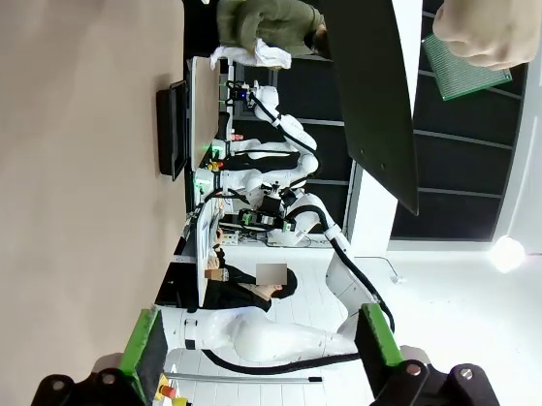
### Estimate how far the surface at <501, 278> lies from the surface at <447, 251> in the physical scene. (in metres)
1.10

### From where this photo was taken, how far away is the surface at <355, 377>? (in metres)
3.28

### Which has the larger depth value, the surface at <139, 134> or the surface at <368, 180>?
surface at <368, 180>

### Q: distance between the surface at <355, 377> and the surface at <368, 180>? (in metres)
2.72

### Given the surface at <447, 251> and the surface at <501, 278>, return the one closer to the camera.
surface at <501, 278>

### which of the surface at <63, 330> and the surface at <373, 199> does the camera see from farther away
surface at <373, 199>

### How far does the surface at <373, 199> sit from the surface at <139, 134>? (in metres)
4.81

